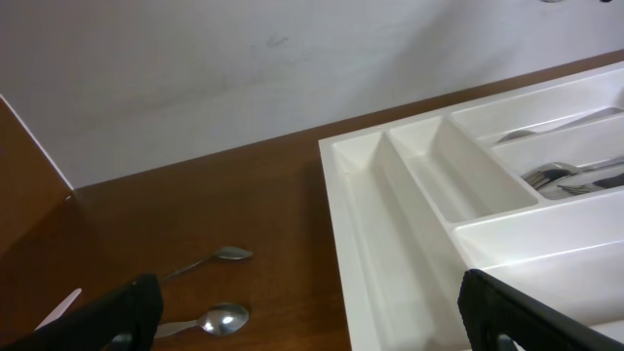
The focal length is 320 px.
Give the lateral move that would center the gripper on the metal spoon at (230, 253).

Probably 9.4 cm to the left.

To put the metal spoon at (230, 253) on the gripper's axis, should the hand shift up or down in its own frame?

Go down.

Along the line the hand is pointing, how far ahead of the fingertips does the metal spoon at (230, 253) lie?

21.7 cm more.

